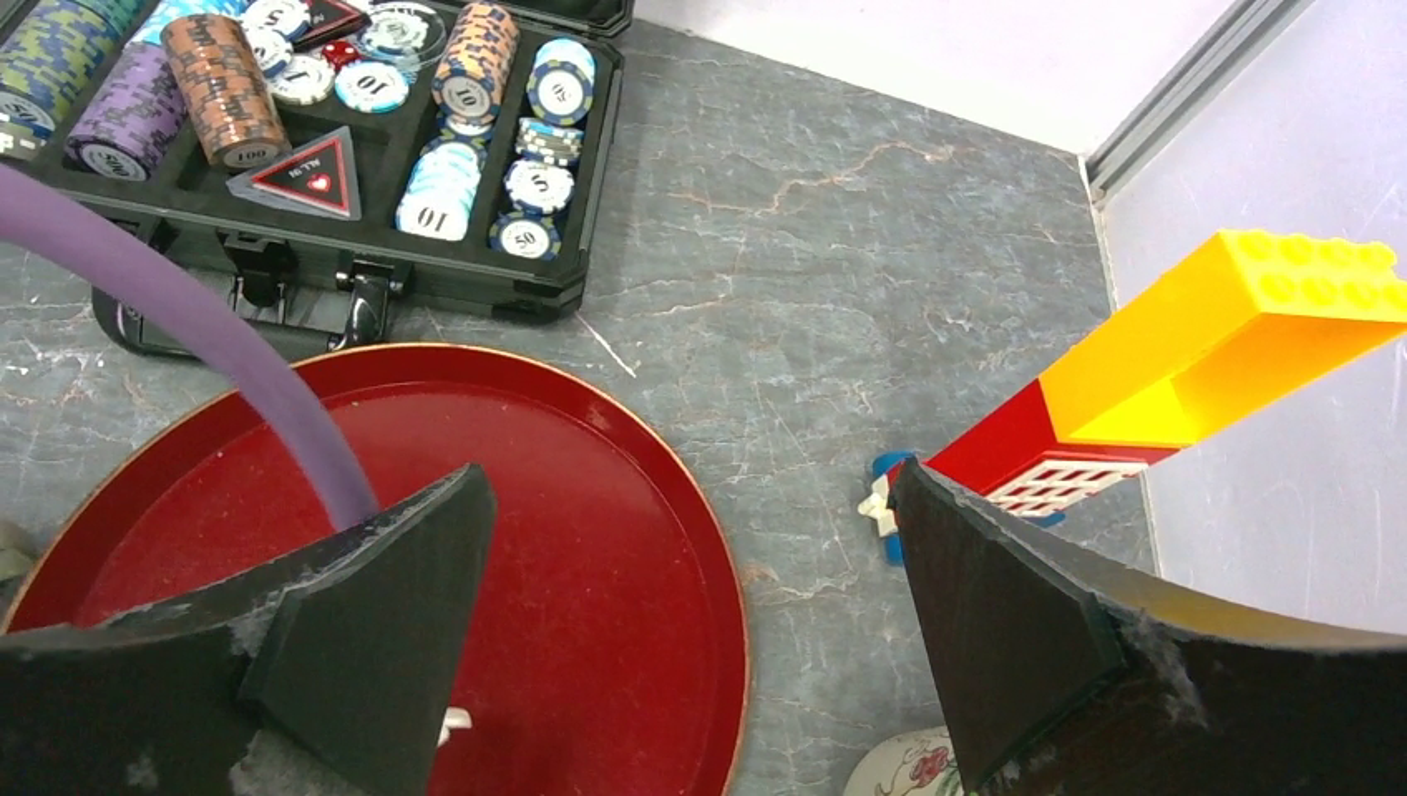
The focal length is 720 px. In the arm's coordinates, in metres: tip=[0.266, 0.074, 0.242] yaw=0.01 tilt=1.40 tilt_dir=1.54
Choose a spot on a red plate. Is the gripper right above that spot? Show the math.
Red plate: at (603, 667)
Going straight down, the gripper lands at: (596, 662)
Error right in the picture ≈ 0.004 m
Error up in the picture ≈ -0.002 m
Picture right, in the arm's axes = (cos(yaw), sin(yaw)) = (cos(0.01), sin(0.01)) = (1.000, 0.010)
Picture up, in the arm's axes = (-sin(yaw), cos(yaw)) = (-0.010, 1.000)
Move = error right × picture right + error up × picture up = 0.004 × (1.000, 0.010) + (-0.002) × (-0.010, 1.000) = (0.004, -0.002) m
New position = tip + move = (0.266, 0.074) + (0.004, -0.002) = (0.270, 0.072) m
Distance to move = √(0.004² + (-0.002)²) = 0.004 m
Lined up (within 0.02 m)? 0.004 < 0.02, so yes
